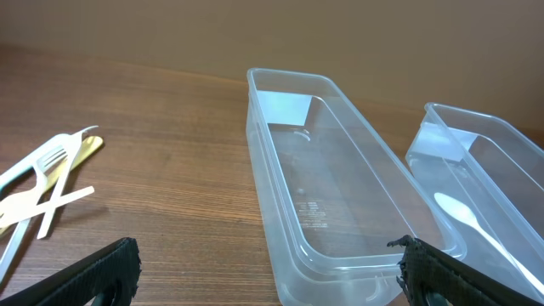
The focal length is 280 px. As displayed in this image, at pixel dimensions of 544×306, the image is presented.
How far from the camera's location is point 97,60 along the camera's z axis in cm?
55.2

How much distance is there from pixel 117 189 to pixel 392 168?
0.969ft

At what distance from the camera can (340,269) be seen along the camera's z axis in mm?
179

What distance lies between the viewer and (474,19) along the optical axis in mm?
531

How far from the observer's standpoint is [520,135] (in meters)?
0.38

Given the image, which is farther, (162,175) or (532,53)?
(532,53)

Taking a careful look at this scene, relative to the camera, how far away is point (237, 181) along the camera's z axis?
35.1 centimetres

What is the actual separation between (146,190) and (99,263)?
0.836ft

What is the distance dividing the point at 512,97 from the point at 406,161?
413 mm

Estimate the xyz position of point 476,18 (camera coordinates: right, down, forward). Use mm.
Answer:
(396, -263, 529)

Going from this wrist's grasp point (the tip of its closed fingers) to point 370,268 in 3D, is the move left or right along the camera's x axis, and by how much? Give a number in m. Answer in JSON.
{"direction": "right", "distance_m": 0.067}

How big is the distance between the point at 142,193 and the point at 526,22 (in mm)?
747

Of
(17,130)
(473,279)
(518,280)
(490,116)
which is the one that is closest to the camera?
(473,279)

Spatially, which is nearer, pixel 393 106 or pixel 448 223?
pixel 448 223

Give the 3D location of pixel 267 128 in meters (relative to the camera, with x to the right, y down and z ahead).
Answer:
(-0.005, -0.025, 0.279)

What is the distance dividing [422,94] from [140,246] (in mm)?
642

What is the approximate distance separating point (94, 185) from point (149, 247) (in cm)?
10.6

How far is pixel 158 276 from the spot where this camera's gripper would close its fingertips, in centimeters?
18.8

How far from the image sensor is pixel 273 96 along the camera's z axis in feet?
1.40

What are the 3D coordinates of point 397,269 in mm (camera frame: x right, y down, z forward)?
(88, 81, 192)

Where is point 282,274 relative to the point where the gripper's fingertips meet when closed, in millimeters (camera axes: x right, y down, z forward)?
(10, 68, 138)

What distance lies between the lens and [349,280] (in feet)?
0.62

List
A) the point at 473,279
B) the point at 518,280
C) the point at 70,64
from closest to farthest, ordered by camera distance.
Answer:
the point at 473,279 < the point at 518,280 < the point at 70,64

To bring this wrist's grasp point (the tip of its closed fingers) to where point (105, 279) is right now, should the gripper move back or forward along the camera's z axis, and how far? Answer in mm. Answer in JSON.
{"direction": "back", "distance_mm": 18}

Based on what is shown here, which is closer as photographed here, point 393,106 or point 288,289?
point 288,289

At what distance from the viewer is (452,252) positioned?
0.20 m

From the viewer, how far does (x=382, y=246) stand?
31.0 centimetres
